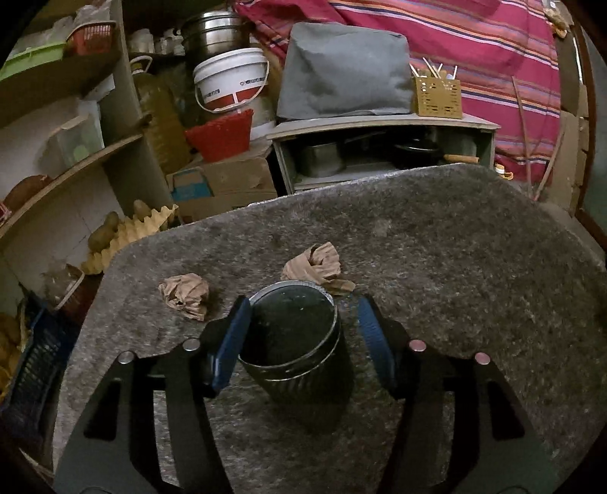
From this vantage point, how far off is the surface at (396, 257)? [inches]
8.8 in
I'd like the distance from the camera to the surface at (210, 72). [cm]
64.6 cm
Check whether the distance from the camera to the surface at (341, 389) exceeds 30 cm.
nope
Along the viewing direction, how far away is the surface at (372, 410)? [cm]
11.8 cm
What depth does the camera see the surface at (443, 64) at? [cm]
68.5 cm
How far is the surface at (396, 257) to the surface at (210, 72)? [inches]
34.6 in
